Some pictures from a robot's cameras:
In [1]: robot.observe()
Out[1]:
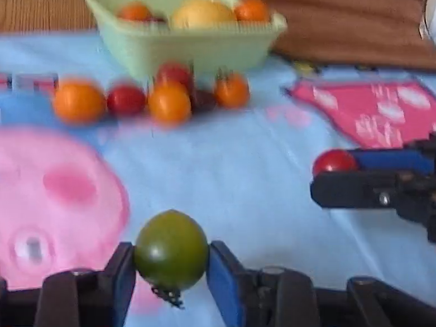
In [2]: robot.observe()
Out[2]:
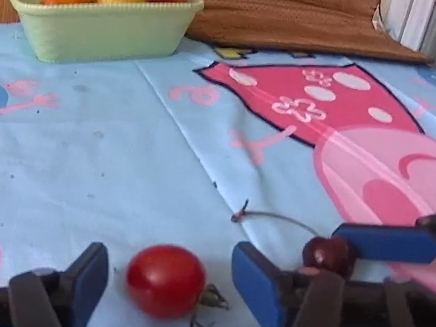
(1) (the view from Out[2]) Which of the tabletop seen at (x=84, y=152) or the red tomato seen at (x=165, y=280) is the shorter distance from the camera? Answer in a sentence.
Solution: Weighing the tabletop seen at (x=84, y=152) against the red tomato seen at (x=165, y=280) for camera distance, the nearer is the red tomato.
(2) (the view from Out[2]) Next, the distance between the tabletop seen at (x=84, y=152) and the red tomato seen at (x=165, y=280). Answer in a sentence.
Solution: The 3D distance between the tabletop seen at (x=84, y=152) and the red tomato seen at (x=165, y=280) comes to 4.6 inches.
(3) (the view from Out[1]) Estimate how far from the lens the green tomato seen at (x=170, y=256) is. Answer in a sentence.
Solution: The camera sees the green tomato seen at (x=170, y=256) at a depth of 5.4 inches.
